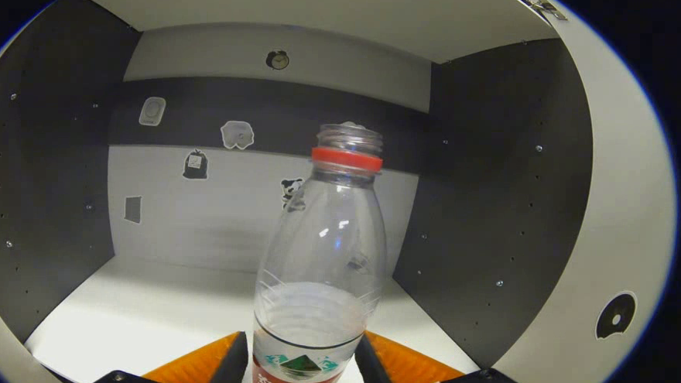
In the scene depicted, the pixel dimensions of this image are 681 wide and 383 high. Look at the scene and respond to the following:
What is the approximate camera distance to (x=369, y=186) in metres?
0.10

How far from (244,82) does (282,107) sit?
70 mm

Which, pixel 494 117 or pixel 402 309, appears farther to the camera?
pixel 402 309

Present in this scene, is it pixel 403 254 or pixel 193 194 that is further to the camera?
pixel 403 254

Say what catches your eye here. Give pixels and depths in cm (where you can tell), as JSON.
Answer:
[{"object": "white cabinet shelf", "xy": [143, 313], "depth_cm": 17.9}, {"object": "clear plastic bottle", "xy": [313, 282]}]

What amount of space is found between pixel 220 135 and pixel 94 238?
25.3cm

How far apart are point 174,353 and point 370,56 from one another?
19.71 inches

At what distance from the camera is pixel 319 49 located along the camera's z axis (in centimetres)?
31.4

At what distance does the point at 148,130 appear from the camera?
260mm

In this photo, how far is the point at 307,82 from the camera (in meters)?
0.32

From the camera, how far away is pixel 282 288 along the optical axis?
85 mm

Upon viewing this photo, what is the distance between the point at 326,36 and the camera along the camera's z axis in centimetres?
31.2

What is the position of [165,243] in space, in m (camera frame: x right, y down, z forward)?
(-0.258, 0.083, 0.292)

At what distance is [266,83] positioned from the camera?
30.1 cm

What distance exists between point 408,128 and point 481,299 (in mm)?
288

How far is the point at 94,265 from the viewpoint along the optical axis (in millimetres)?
199

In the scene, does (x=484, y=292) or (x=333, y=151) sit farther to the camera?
(x=484, y=292)

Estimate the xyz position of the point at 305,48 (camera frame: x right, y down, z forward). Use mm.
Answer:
(-42, -243, 308)
